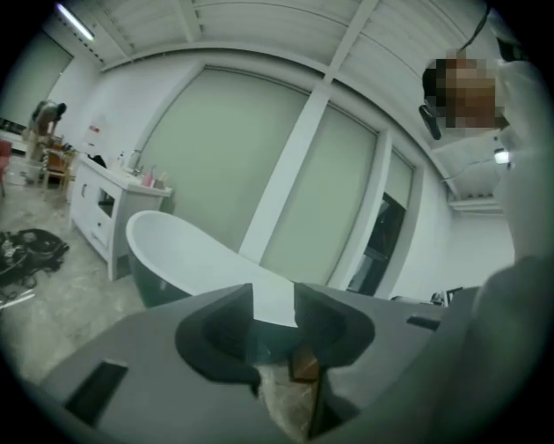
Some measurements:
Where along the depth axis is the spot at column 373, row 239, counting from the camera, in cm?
156.2 cm
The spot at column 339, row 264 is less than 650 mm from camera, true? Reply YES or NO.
NO
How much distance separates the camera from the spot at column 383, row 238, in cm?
158.0 cm
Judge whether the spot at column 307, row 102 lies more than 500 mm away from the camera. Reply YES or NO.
YES
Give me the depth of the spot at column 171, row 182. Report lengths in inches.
43.5 in
